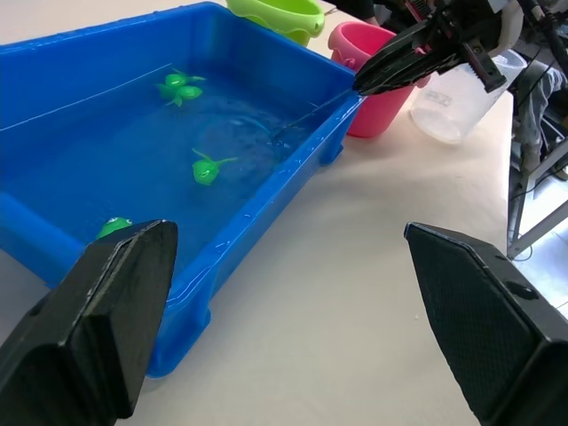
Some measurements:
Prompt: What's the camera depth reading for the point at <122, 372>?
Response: Depth: 2.4 in.

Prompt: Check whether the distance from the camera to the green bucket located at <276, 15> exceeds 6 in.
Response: Yes

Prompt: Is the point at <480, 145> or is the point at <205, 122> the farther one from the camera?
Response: The point at <480, 145>.

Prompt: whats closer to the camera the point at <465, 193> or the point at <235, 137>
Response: Pretty sure it's the point at <235, 137>.

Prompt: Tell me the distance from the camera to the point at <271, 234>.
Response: About 9.8 in.

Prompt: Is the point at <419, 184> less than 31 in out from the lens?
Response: Yes

